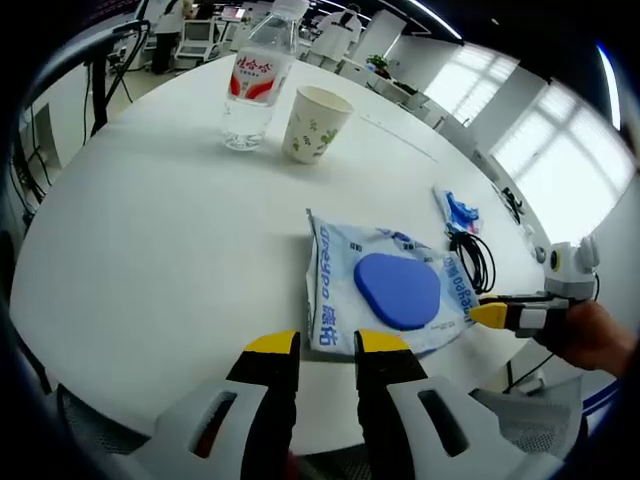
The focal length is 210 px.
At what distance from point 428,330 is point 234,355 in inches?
6.68

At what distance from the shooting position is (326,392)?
11.9cm

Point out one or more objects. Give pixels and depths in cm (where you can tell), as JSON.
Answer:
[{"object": "small blue pouch", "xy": [458, 212], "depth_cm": 35.4}, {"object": "water bottle", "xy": [256, 85]}, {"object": "coiled black cable", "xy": [478, 258]}, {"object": "crinkly plastic packet", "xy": [335, 290], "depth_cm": 16.0}, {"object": "white worktop", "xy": [150, 250], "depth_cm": 11.6}]

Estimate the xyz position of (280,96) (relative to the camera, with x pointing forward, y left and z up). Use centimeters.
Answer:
(35.0, 9.4, 28.7)

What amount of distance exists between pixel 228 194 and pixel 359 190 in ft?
0.52

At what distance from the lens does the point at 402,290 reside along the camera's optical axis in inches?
7.22

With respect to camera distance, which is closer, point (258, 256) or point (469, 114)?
point (258, 256)

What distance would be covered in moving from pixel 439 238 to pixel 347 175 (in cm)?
16.9

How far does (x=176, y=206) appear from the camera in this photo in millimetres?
144

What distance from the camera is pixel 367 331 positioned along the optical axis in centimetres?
10.1

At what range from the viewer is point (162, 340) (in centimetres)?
9.1

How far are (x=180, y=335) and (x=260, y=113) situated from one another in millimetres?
204

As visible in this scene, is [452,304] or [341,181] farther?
[341,181]

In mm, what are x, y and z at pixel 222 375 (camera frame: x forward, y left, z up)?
(99, 64, -84)

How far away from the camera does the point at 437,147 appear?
71.9 centimetres

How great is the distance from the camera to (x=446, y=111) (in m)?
2.98

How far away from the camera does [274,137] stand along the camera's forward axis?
0.25 m

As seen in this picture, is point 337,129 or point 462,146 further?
point 462,146
